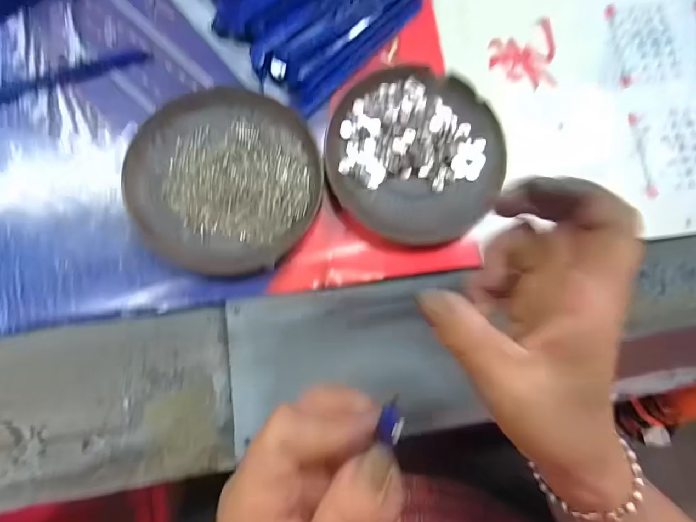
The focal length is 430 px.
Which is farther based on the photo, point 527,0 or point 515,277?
point 527,0

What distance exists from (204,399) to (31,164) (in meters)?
0.185

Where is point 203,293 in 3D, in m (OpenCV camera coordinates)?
(-0.089, 0.020, 0.265)

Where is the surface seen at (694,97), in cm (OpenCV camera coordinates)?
(25.0, -11.8, 31.1)

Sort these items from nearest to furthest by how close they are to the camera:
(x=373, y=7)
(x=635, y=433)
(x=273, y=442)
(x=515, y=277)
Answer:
1. (x=273, y=442)
2. (x=515, y=277)
3. (x=373, y=7)
4. (x=635, y=433)

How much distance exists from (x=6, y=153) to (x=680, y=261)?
450 mm

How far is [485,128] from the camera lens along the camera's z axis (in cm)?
28.1

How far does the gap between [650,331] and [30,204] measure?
412mm

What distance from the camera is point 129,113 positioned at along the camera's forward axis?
0.280 metres

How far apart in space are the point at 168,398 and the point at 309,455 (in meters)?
0.135

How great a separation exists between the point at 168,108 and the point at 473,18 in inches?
8.63

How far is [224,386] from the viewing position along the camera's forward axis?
0.265 metres

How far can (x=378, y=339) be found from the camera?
10.37 inches

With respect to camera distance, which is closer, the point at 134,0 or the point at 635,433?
the point at 134,0

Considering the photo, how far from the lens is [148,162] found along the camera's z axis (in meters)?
0.266

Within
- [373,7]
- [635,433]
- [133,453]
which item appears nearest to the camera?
[133,453]

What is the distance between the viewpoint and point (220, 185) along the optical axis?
0.271 meters

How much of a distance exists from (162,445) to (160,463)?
0.010 metres

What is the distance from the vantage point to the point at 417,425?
0.836ft

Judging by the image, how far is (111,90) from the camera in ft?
0.924

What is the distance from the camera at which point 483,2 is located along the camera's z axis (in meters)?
0.308

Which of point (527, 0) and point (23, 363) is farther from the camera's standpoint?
point (527, 0)

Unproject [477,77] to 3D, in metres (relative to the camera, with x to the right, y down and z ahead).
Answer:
(0.090, -0.128, 0.300)
